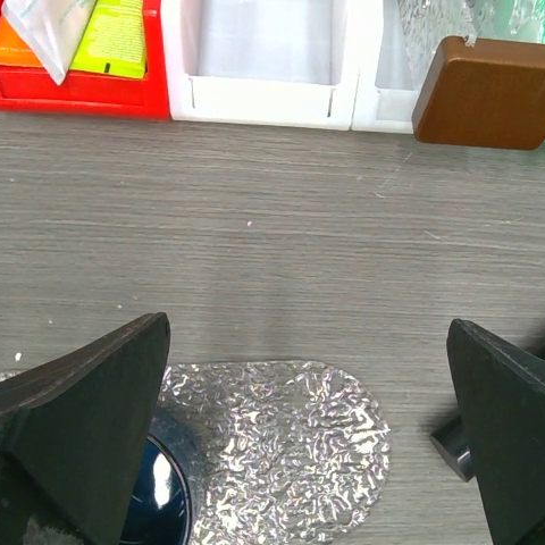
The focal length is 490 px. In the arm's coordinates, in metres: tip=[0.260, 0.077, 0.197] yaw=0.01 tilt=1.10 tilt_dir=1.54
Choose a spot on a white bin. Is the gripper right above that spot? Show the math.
White bin: at (262, 56)
Going straight down, the gripper lands at: (291, 358)
Error right in the picture ≈ -0.024 m
Error up in the picture ≈ 0.222 m
Picture right, in the arm's axes = (cos(yaw), sin(yaw)) = (cos(0.01), sin(0.01)) = (1.000, 0.010)
Picture up, in the arm's axes = (-sin(yaw), cos(yaw)) = (-0.010, 1.000)
Move = error right · picture right + error up · picture up = -0.024 · (1.000, 0.010) + 0.222 · (-0.010, 1.000) = (-0.026, 0.222) m
New position = tip + move = (0.260, 0.077) + (-0.026, 0.222) = (0.234, 0.299) m
Distance to move = √((-0.026)² + 0.222²) = 0.224 m
Lined up (within 0.02 m)? 0.224 ≥ 0.02, so no
